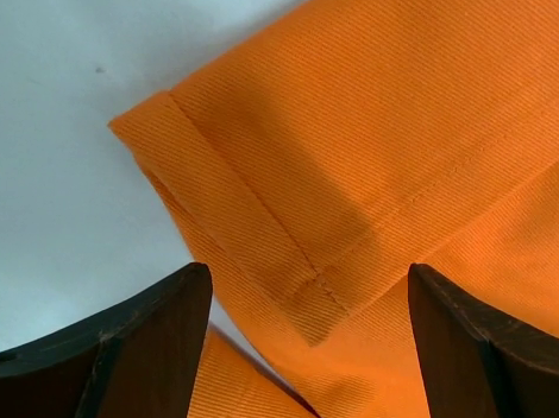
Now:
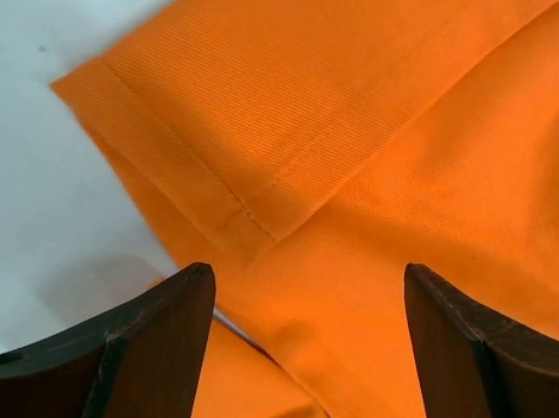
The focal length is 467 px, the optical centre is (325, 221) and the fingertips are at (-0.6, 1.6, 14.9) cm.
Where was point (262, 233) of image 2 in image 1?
[336, 308]
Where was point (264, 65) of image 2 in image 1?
[361, 113]
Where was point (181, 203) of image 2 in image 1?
[247, 266]
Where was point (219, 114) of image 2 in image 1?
[301, 166]
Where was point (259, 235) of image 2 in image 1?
[334, 310]
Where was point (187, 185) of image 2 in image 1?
[256, 247]
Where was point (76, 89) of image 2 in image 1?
[137, 128]
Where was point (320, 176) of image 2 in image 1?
[407, 243]
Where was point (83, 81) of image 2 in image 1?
[146, 119]
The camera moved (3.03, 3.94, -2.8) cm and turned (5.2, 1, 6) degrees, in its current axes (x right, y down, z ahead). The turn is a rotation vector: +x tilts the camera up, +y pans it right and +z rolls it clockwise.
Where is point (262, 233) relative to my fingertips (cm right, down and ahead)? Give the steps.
Same point in image 1: (336, 308)
Lens distortion: small
Without the rotation = (336, 308) rotated by (-5.2, -1, -6) degrees = (339, 351)
Shift in y = 351 - 233 = 118 px
Pixels from centre = 351 - 221 = 130 px
Depth = (focal length * move down - pixels from centre * move ahead) / shift = (467 * 3.94 - 130 * (-2.8)) / 118 = (1839.98 - (-364)) / 118 = 2203.98 / 118 = 18.7 cm
Right of the camera = (x - centre x) * depth / focal length = (262 - 325) * 18.7 / 467 = -2.5 cm
Down from the camera = (y - centre y) * depth / focal length = (233 - 221) * 18.7 / 467 = 0.5 cm
From the fingertips = (right, down, depth) - fingertips = (-2.5, 0.5, 18.7) - (-0.6, 1.6, 14.9) = (-1.9, -1.1, 3.8) cm
Would closing now pinch that exact spot? no
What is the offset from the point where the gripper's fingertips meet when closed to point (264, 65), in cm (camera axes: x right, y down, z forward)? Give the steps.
Same point in image 1: (361, 113)
Lens distortion: small
Without the rotation = (361, 113) rotated by (-5.2, -1, -6) degrees = (343, 154)
Shift in y = 154 - 65 = 89 px
Pixels from centre = 154 - 221 = -67 px
Depth = (focal length * move down - pixels from centre * move ahead) / shift = (467 * 3.94 - (-67) * (-2.8)) / 89 = (1839.98 - 187.6) / 89 = 1652.38 / 89 = 18.6 cm
Right of the camera = (x - centre x) * depth / focal length = (264 - 325) * 18.6 / 467 = -2.4 cm
Down from the camera = (y - centre y) * depth / focal length = (65 - 221) * 18.6 / 467 = -6.2 cm
From the fingertips = (right, down, depth) - fingertips = (-2.4, -6.2, 18.6) - (-0.6, 1.6, 14.9) = (-1.8, -7.8, 3.7) cm
Would closing now pinch that exact spot? no
